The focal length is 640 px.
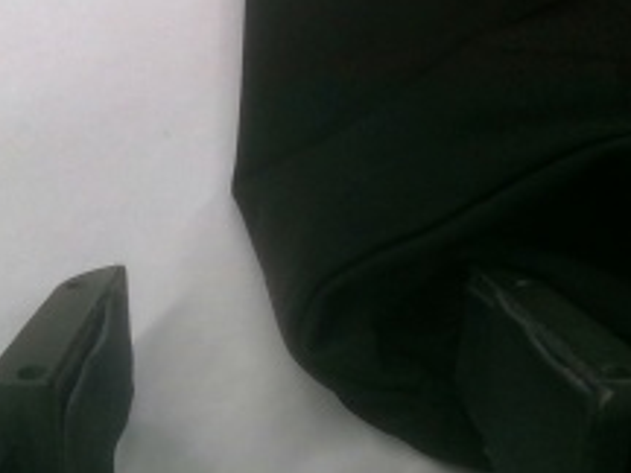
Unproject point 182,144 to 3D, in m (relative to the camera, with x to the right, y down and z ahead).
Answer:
(-0.030, -0.020, 0.140)

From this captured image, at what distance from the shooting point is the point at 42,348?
0.07 meters

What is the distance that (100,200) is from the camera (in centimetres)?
12.9

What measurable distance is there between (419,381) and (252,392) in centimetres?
3.3

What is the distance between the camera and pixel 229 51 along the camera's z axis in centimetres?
15.6

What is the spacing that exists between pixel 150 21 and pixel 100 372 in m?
0.11

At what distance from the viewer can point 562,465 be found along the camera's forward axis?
74 mm

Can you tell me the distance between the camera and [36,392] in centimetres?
6.3

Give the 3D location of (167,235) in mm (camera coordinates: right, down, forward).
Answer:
(-30, 0, 127)

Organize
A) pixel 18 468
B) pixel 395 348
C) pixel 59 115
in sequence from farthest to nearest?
1. pixel 59 115
2. pixel 395 348
3. pixel 18 468

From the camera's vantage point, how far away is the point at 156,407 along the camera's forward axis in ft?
0.36

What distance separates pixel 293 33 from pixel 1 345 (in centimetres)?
9.6

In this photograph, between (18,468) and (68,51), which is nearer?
(18,468)

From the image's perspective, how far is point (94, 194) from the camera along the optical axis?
130mm

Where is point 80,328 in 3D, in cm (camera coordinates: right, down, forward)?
(-2.9, 1.1, 7.5)

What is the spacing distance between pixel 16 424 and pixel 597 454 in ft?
0.20

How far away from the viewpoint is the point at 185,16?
0.529ft

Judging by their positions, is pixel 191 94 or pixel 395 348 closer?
pixel 395 348

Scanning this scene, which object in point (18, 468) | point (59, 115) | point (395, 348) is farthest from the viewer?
point (59, 115)

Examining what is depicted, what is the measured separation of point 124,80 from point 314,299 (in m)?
0.08

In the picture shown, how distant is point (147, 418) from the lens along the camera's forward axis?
108 millimetres

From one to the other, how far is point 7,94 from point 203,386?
0.08 metres

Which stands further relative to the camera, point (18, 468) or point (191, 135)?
point (191, 135)
